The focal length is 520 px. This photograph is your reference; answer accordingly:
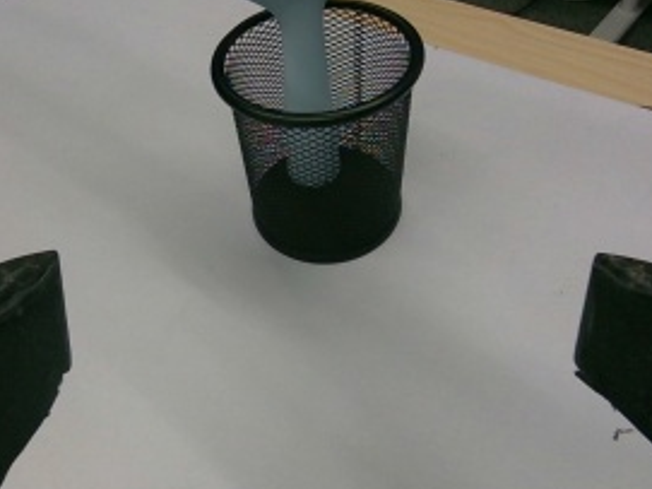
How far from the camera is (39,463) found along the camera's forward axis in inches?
8.46

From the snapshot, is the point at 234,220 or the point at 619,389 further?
the point at 234,220

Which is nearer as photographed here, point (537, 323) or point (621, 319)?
point (621, 319)

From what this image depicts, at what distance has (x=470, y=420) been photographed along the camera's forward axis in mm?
223

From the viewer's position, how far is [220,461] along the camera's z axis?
21.5 centimetres

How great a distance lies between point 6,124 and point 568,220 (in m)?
0.372

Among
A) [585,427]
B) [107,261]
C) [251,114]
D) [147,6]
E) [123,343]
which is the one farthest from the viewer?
[147,6]

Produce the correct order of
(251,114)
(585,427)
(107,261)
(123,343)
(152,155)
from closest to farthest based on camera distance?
1. (251,114)
2. (585,427)
3. (123,343)
4. (107,261)
5. (152,155)

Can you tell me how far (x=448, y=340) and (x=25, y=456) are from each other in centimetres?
19.5

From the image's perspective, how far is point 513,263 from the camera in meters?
0.269

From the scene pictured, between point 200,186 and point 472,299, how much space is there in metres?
0.166

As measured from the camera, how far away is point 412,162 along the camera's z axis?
0.314 metres

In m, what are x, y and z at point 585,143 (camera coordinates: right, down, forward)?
(0.149, -0.059, 0.317)

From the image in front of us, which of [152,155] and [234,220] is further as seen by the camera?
[152,155]

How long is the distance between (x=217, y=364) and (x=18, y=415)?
0.177m

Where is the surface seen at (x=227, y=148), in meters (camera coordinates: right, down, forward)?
(-0.063, -0.062, 0.330)

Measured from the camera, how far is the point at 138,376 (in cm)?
23.8

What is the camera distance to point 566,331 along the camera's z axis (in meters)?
0.246

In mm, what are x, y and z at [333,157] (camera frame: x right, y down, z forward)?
(3, -36, 215)

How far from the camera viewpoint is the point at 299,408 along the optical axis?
8.97 inches

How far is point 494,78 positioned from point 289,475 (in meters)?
0.281

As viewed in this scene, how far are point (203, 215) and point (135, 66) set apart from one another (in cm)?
17.3

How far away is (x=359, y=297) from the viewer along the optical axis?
0.855 ft
